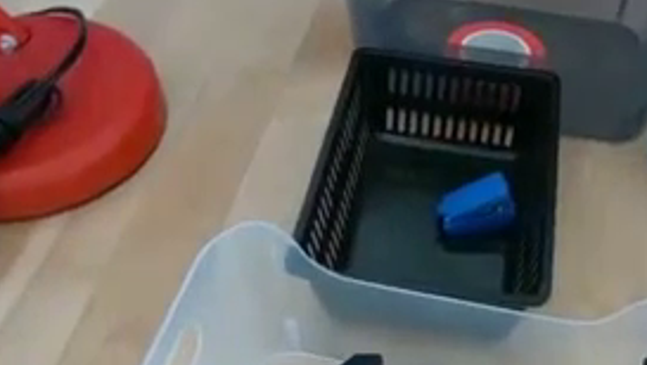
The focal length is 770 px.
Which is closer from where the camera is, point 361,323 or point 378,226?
point 361,323

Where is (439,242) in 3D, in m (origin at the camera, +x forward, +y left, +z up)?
(0.399, -0.061, -0.032)

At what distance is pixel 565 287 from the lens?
376 mm

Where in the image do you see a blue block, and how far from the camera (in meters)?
[475,207], 0.388 meters

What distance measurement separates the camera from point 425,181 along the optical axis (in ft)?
1.413

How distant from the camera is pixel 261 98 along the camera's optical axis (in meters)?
0.487

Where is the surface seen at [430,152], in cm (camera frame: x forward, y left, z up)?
(44.5, -6.3, 1.7)

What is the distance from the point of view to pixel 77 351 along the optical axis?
367mm

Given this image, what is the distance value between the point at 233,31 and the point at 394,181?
17.3 cm

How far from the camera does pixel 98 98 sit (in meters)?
0.449

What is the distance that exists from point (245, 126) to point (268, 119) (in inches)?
0.59

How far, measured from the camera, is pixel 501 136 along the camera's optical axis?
435 mm

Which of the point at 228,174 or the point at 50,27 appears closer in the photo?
the point at 228,174

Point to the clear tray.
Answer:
(205, 330)

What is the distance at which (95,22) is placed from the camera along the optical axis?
1.640 ft

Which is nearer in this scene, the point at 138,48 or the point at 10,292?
the point at 10,292

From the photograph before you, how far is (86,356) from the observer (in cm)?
36.5

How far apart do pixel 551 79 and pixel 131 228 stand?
23.5 centimetres

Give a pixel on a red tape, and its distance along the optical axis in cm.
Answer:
(494, 41), 45.6 cm

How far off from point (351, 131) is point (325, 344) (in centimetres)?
11.8
